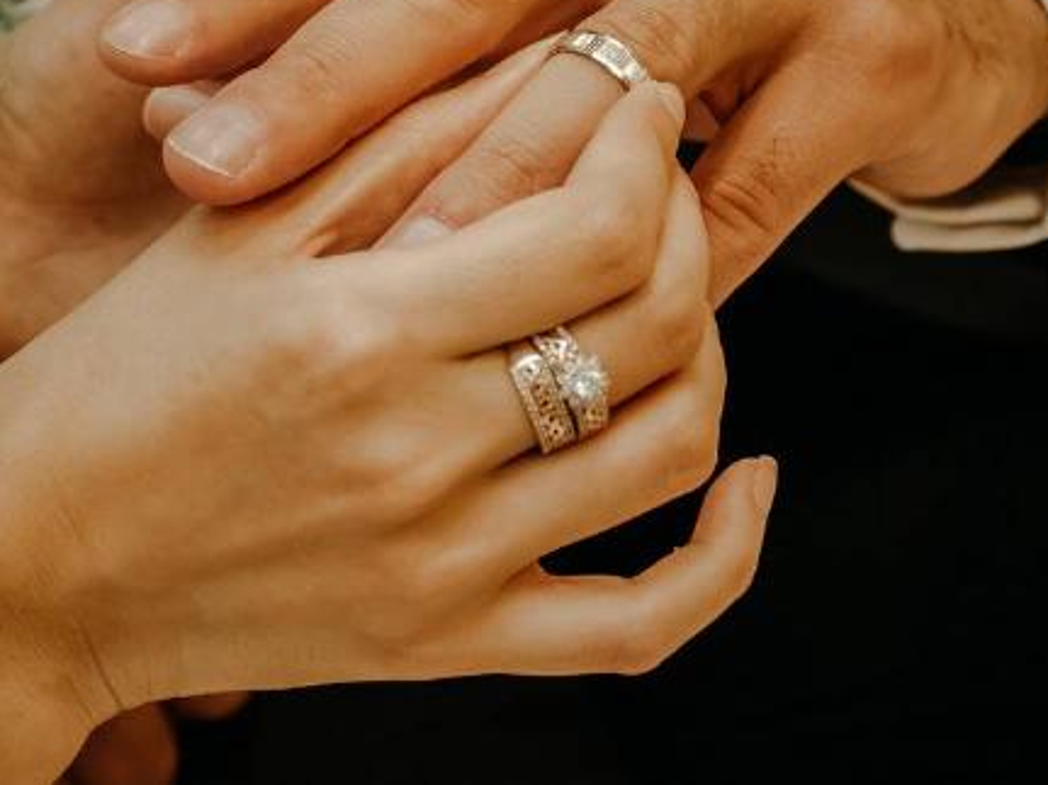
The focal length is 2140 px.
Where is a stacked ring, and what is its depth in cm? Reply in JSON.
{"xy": [560, 387], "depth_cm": 34.8}
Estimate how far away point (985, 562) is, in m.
0.504
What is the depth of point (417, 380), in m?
0.342
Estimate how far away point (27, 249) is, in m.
0.462
